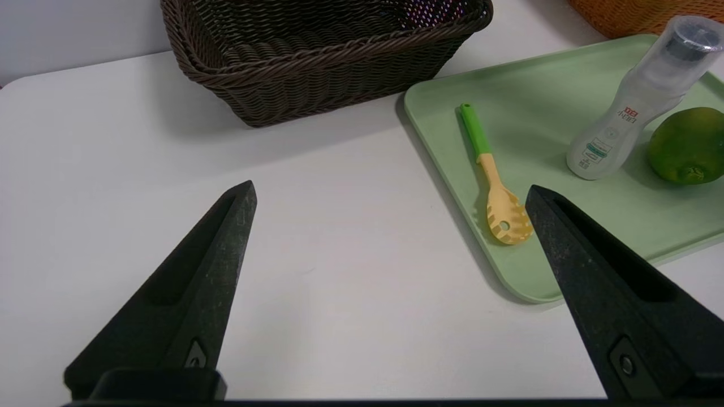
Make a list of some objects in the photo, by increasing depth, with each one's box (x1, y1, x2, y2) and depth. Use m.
clear plastic bottle: [567, 16, 724, 180], 0.241 m
dark brown wicker basket: [161, 0, 493, 127], 0.297 m
yellow slotted spoon: [460, 103, 533, 245], 0.325 m
green fruit: [648, 107, 724, 185], 0.328 m
green tray: [405, 35, 724, 302], 0.411 m

